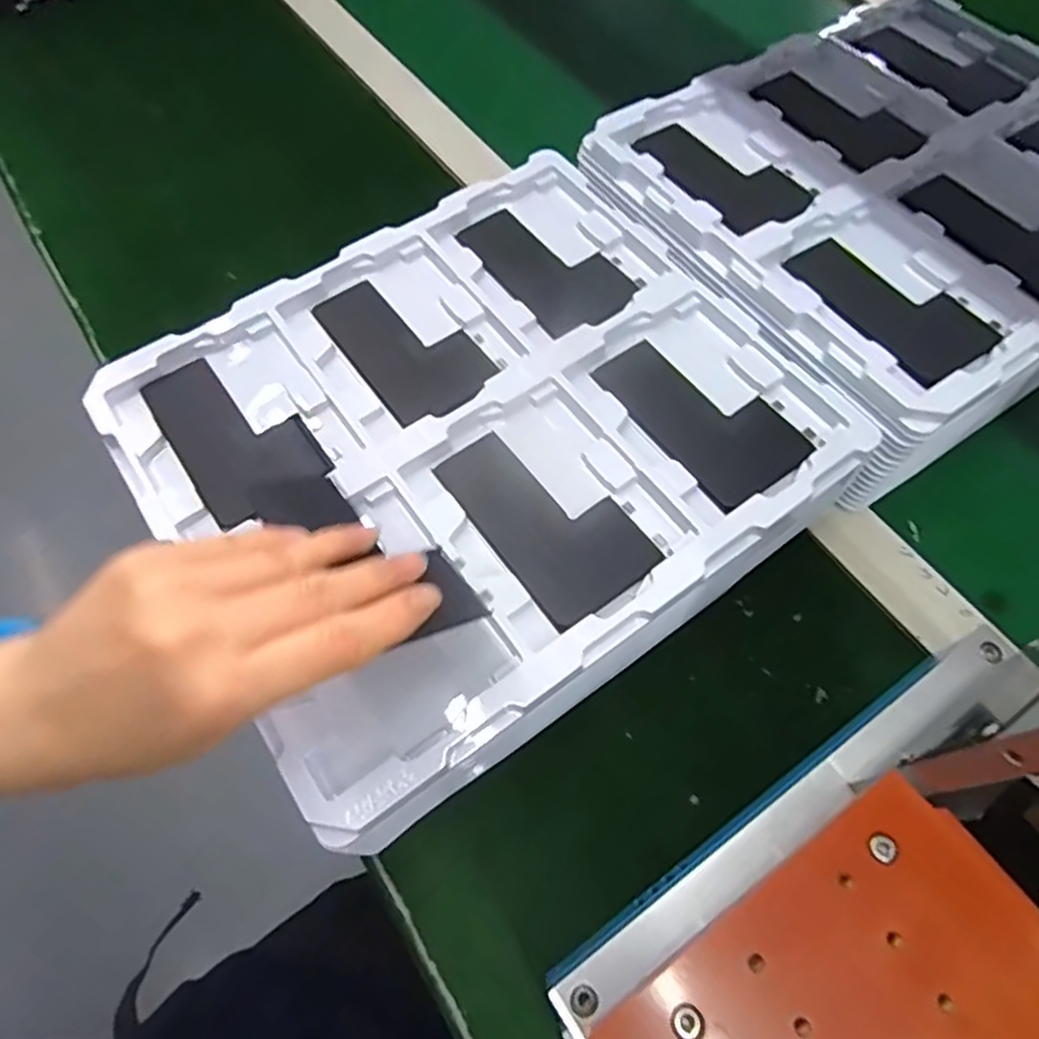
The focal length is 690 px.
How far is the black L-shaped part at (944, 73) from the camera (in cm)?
48.2
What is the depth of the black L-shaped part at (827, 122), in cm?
45.8
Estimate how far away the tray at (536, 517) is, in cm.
38.4
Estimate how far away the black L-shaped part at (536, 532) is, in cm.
33.4
